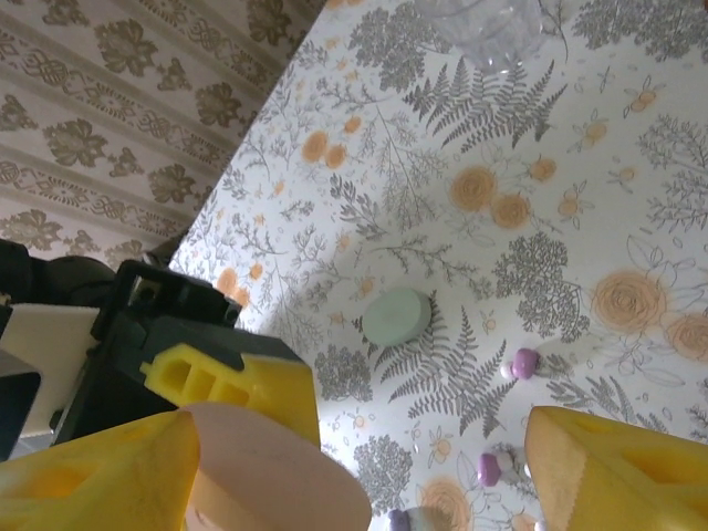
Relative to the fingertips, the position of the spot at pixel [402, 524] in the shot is lower.
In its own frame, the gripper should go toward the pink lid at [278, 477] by 20mm left and 18mm down.
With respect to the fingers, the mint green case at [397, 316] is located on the right.
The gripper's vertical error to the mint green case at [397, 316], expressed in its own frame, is 115mm down.
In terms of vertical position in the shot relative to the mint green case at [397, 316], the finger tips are further down.
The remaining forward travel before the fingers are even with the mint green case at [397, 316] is 230mm.
